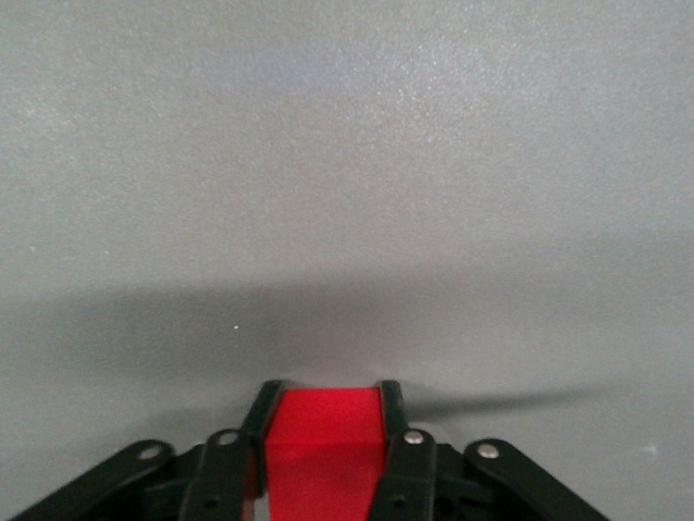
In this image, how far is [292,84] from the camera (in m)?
0.140

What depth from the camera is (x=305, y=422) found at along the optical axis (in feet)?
0.431

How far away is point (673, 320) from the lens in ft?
0.496

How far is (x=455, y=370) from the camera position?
0.501ft

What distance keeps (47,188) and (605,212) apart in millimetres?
193

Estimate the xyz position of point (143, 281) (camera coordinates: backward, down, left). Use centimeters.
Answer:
(-14.7, 0.7, 7.1)

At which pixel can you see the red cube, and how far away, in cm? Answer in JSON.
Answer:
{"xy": [323, 450], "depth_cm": 12.1}

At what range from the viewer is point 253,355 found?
151 mm

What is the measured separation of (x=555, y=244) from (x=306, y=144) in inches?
3.68

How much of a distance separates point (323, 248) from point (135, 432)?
9.8 centimetres

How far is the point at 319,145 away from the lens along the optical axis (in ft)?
0.466

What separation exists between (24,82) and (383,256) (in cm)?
13.2

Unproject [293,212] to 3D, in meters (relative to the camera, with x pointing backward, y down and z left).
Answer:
(-0.145, -0.016, 0.018)

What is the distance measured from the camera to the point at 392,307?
150mm

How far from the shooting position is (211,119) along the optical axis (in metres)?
0.141
